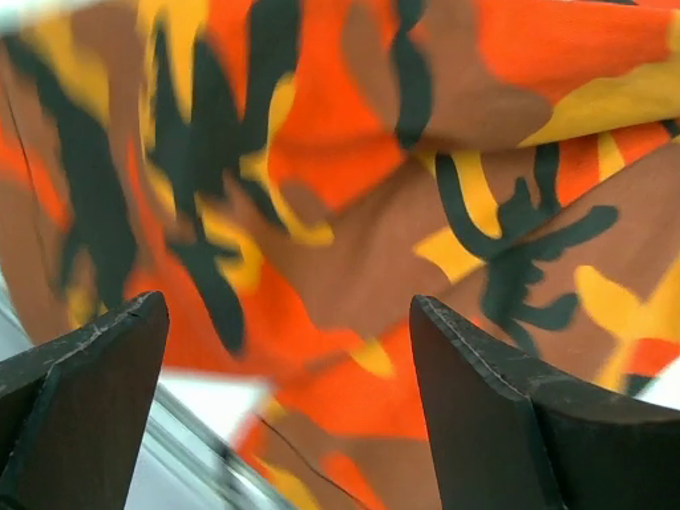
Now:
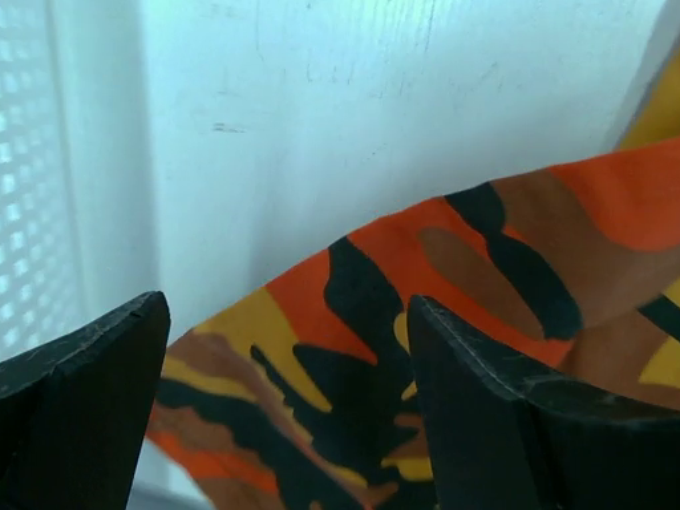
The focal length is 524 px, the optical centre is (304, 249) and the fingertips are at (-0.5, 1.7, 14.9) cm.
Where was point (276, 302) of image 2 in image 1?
out of view
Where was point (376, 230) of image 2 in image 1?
out of view
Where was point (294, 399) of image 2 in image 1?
[164, 90]
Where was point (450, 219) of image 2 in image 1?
[381, 3]
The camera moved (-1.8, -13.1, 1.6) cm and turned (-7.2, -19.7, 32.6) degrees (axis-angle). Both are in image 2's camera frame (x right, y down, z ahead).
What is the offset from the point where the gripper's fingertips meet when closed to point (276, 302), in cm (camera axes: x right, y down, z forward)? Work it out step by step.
Match in image 1: out of view, so can't triangulate
Depth by eye ≈ 18.9 cm
Right of the camera = (x − centre x) × depth / focal length = (276 − 304) × 18.9 / 524 = -1.0 cm
Down from the camera = (y − centre y) × depth / focal length = (302 − 249) × 18.9 / 524 = 1.9 cm
Offset = (right, down, depth) − fingertips = (-1.0, 1.9, 18.9) − (-0.5, 1.7, 14.9) = (-0.5, 0.2, 4.0) cm
If I closed now, would that point be between the fingertips? no
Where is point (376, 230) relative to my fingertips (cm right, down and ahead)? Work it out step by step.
Match in image 1: out of view, so can't triangulate
Depth by eye ≈ 17.1 cm
Right of the camera = (x − centre x) × depth / focal length = (376 − 304) × 17.1 / 524 = 2.3 cm
Down from the camera = (y − centre y) × depth / focal length = (230 − 249) × 17.1 / 524 = -0.6 cm
Offset = (right, down, depth) − fingertips = (2.3, -0.6, 17.1) − (-0.5, 1.7, 14.9) = (2.8, -2.3, 2.2) cm
If I closed now, would that point be between the fingertips? no
